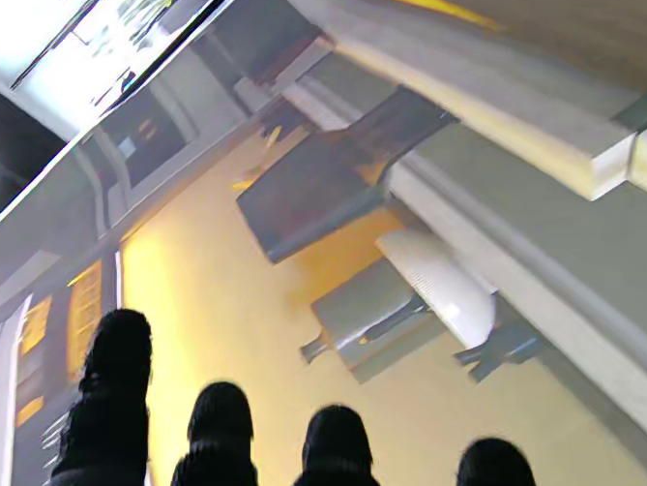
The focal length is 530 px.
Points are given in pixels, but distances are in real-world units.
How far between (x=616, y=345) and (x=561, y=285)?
53 mm

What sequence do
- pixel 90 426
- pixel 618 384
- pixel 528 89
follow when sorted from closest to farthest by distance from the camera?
1. pixel 90 426
2. pixel 618 384
3. pixel 528 89

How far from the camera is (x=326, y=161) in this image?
604 millimetres

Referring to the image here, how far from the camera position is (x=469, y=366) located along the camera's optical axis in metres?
0.41

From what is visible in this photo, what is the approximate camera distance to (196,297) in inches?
22.81

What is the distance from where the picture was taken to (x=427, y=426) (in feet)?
1.31

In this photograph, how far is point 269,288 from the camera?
53.7cm

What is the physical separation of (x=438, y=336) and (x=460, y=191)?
0.453 feet

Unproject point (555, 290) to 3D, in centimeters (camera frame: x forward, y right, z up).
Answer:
(41.6, 15.9, -3.3)

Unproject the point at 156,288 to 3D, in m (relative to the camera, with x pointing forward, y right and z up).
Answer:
(0.621, -0.204, -0.056)

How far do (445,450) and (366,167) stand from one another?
28.8cm

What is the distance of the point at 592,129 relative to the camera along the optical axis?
1.555 ft

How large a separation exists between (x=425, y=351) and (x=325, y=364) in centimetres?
8.3

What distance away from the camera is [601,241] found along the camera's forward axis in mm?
422

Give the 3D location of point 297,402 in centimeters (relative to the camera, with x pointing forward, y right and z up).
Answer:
(45.4, -2.4, -13.4)

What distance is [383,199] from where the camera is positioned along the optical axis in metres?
0.53

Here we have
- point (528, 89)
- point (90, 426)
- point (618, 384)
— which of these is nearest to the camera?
point (90, 426)

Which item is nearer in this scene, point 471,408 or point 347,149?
point 471,408

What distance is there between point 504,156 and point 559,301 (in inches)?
5.78

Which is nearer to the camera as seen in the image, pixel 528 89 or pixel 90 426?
pixel 90 426

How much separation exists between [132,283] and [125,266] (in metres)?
0.04

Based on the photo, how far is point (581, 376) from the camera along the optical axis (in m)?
0.38

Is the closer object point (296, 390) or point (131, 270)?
point (296, 390)
